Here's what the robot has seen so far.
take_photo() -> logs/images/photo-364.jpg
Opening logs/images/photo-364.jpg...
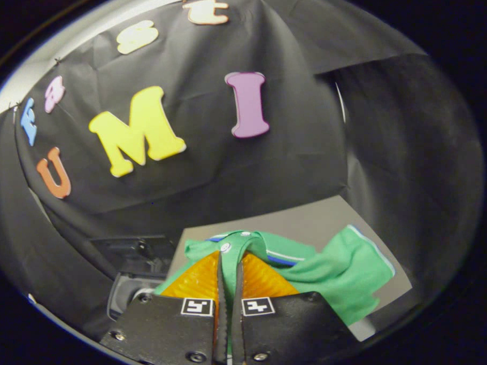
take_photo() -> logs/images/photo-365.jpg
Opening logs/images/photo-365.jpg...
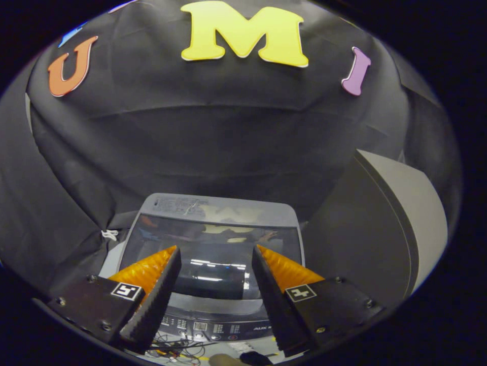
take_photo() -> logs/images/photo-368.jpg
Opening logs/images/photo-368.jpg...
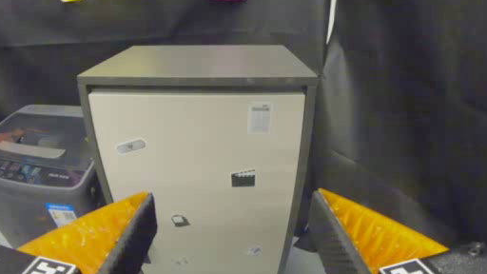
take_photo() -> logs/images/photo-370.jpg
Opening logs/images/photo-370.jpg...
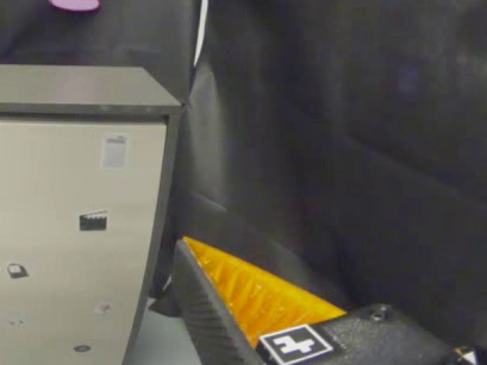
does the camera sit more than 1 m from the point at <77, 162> No.
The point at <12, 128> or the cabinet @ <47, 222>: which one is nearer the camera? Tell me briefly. I'd say the point at <12, 128>.
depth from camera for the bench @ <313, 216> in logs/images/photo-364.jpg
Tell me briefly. Looks like 0.306 m.
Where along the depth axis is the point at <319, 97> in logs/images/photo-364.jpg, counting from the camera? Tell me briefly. It's roughly 0.505 m from the lens.
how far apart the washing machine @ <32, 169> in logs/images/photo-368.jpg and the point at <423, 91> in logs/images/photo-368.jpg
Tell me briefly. The distance is about 0.844 m.
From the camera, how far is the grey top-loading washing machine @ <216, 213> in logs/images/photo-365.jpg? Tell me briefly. 0.316 m or so.
